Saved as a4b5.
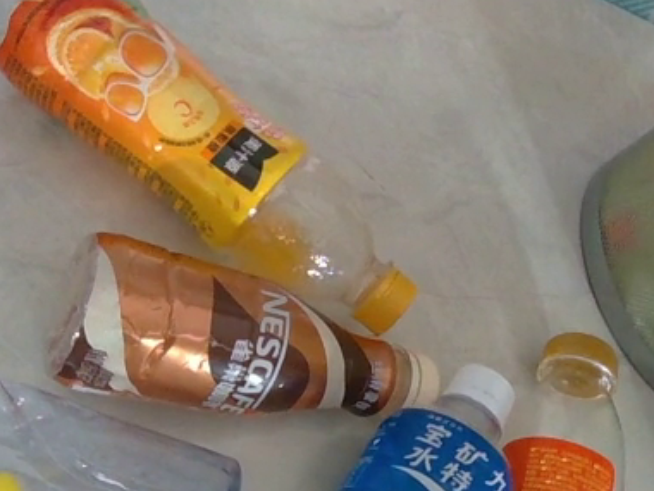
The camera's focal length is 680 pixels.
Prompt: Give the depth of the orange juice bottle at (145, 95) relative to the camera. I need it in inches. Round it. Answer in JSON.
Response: {"answer_in": 11}

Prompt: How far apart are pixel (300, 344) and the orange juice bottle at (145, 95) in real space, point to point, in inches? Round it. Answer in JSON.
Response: {"answer_in": 5}

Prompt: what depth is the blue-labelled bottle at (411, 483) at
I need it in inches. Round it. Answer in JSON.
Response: {"answer_in": 10}

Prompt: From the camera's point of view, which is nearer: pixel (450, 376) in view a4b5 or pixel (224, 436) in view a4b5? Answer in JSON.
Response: {"answer": "pixel (224, 436) in view a4b5"}

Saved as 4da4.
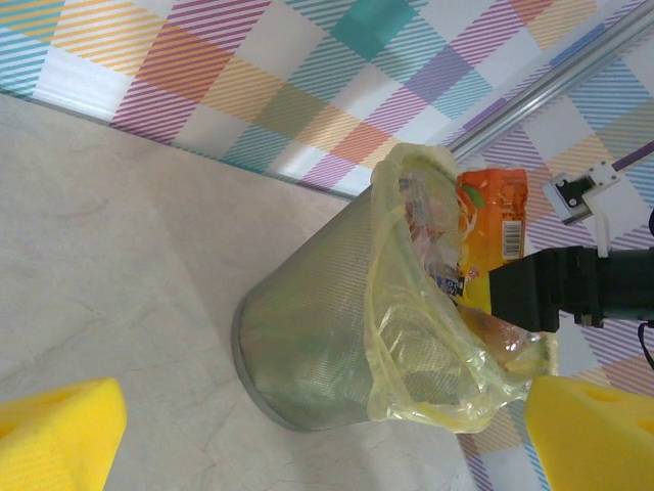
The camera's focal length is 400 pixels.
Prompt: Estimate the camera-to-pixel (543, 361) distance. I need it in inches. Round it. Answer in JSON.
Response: {"answer_in": 15}

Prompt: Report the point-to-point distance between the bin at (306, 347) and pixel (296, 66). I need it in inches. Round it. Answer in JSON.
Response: {"answer_in": 15}

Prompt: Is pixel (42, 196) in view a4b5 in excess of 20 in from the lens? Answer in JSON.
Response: {"answer": false}

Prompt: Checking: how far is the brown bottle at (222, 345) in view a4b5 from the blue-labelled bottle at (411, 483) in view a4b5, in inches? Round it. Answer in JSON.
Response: {"answer_in": 3}

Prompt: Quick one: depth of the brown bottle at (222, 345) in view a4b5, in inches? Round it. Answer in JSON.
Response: {"answer_in": 10}

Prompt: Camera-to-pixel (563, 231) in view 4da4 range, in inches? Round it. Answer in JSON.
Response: {"answer_in": 28}

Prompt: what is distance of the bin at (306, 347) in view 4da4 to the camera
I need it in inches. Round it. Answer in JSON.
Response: {"answer_in": 16}

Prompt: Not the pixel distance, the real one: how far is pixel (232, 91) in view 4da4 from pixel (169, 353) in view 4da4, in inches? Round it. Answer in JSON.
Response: {"answer_in": 14}

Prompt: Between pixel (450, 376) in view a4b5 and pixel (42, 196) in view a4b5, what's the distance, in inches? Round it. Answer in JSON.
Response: {"answer_in": 8}

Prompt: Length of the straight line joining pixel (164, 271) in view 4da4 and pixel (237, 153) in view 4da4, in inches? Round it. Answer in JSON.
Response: {"answer_in": 10}

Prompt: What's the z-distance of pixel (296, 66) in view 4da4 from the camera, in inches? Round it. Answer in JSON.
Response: {"answer_in": 21}

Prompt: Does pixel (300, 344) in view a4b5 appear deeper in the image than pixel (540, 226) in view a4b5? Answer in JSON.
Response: {"answer": false}

